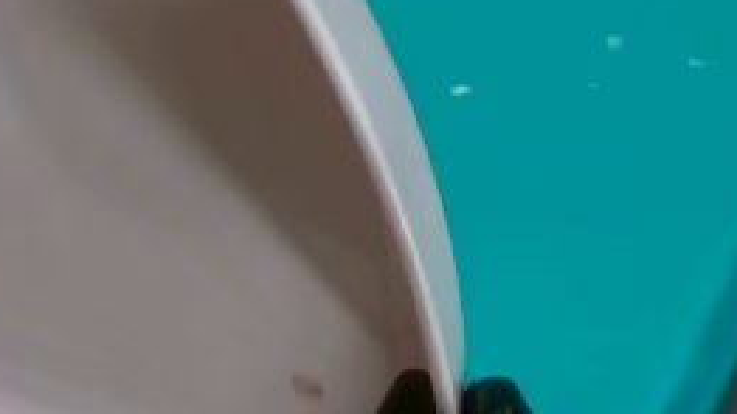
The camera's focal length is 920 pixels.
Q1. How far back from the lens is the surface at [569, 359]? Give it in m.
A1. 0.402 meters

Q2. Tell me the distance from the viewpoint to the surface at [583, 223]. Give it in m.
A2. 0.370 meters

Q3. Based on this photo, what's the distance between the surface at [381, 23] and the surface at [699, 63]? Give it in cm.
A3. 14.8 centimeters

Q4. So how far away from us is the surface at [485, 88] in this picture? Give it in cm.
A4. 31.9 centimeters

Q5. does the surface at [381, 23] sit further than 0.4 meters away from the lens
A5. no

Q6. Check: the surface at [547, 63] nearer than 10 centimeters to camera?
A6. no

